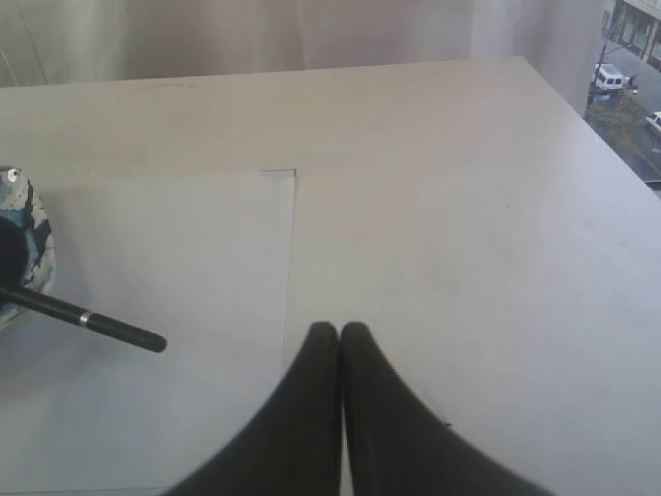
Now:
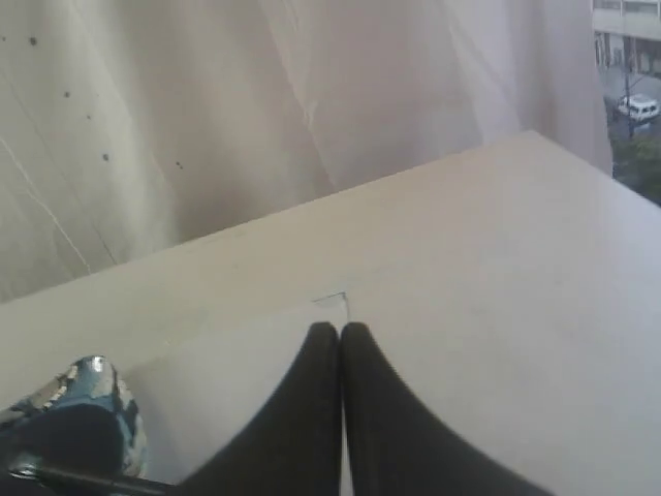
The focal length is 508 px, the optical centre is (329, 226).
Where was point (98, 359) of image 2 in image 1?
[14, 171]
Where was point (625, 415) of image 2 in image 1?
[540, 334]
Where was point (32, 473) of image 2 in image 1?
out of view
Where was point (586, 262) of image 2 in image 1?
[540, 193]
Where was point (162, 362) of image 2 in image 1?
[85, 192]
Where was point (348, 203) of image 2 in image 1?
[318, 82]
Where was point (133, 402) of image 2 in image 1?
[47, 222]
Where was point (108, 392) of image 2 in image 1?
[20, 207]
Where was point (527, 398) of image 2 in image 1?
[452, 300]
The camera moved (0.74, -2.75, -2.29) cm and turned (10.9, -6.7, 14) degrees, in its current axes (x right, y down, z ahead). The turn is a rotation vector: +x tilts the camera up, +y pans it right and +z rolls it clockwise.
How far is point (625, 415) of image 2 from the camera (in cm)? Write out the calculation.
Same point in image 1: (540, 334)
Lens distortion: small
With the camera's turn undone = (540, 334) rotated by (-10.9, 6.7, -14) degrees = (662, 380)
Shift in x = 662 - 625 = 37 px
Pixels from centre = 662 - 329 = 333 px
Depth = (focal length * move right - pixels from centre * move ahead) / shift = (508 * 0.74 - 333 * (-2.29)) / 37 = (375.92 - (-762.57)) / 37 = 1138.49 / 37 = 30.8 cm
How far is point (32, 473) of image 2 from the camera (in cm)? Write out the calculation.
Same point in image 1: out of view, so can't triangulate
Depth ≈ 41.6 cm
